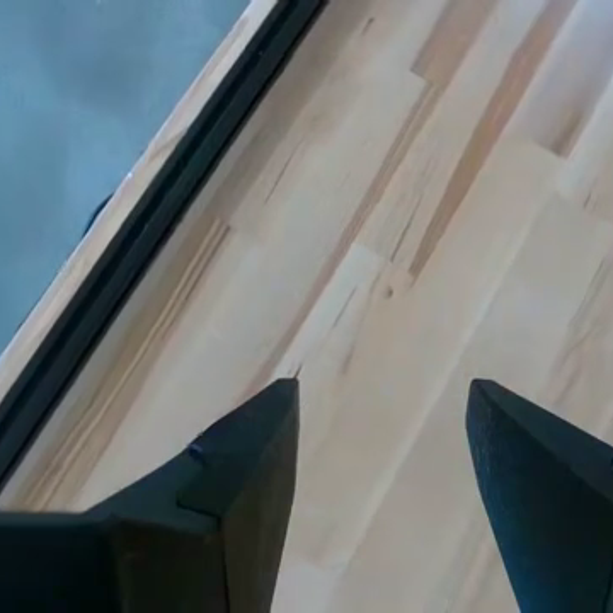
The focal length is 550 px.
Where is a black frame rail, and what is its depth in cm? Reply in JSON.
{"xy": [50, 373], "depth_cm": 30.3}
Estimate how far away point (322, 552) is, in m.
0.297
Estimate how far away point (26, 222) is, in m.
1.236
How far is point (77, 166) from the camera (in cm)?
126.0
